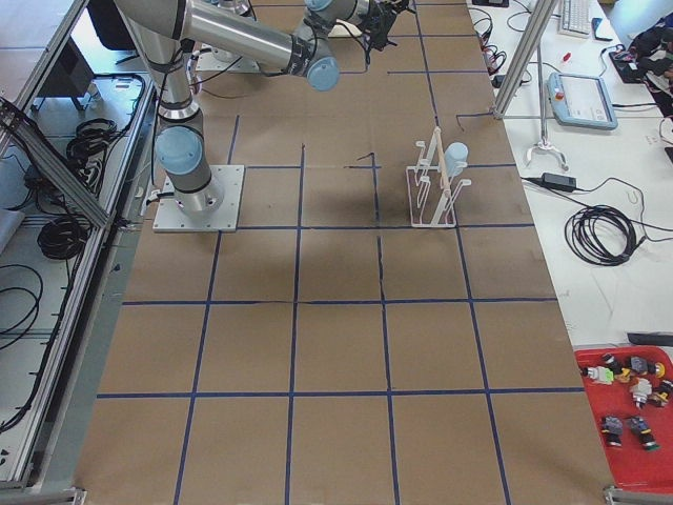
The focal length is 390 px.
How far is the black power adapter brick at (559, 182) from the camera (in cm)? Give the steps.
Endpoints: (542, 179), (576, 184)
Actual size ~ 11.8 cm
Size in pixels = sqrt((576 - 542)**2 + (184 - 179)**2) = 34 px
Distance = focal length * actual size / size in pixels = 390 * 11.8 / 34 = 135.4 cm
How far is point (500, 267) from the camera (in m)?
1.108
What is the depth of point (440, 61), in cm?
156.9
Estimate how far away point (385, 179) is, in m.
1.272
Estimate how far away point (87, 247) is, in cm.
191.3
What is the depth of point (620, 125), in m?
1.480
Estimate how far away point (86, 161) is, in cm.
213.7
